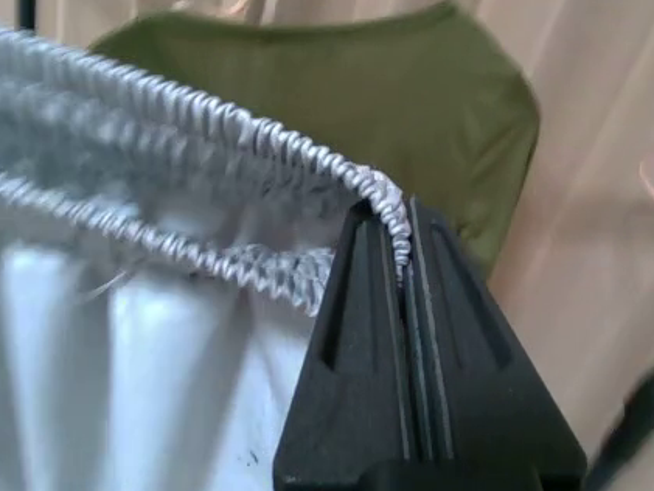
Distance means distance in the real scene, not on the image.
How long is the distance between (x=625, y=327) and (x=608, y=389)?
0.105 m

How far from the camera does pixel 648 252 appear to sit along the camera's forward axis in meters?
0.608

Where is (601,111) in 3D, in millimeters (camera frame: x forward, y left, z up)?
(560, -318, 155)

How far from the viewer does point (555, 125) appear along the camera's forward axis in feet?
1.928

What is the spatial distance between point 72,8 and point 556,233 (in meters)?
0.756

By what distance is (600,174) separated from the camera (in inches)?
23.32

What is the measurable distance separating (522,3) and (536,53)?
0.057 meters

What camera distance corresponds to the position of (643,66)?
0.524 metres

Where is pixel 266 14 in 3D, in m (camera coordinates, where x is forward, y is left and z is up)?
(0.642, 0.075, 0.293)

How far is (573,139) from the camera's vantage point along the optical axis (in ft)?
1.922

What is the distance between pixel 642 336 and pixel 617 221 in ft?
0.553

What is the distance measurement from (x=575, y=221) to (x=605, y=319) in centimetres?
14.9

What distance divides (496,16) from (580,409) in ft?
1.849

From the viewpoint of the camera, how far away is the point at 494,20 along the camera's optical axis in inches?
22.22

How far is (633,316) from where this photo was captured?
2.116 ft

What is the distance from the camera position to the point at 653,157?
56.0 centimetres

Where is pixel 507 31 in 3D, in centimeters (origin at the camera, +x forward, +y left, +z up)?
(56.6, -20.9, 24.6)

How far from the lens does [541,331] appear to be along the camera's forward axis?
701 millimetres
